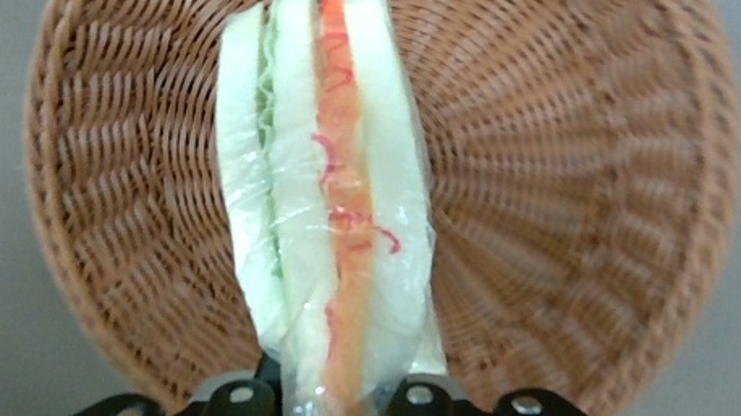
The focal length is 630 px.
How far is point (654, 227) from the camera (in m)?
0.27
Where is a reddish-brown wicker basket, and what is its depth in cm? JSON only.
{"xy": [575, 72], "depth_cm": 28.1}
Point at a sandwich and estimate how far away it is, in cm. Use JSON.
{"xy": [327, 235], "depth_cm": 13.7}
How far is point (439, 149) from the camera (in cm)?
29.3
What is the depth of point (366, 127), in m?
0.15
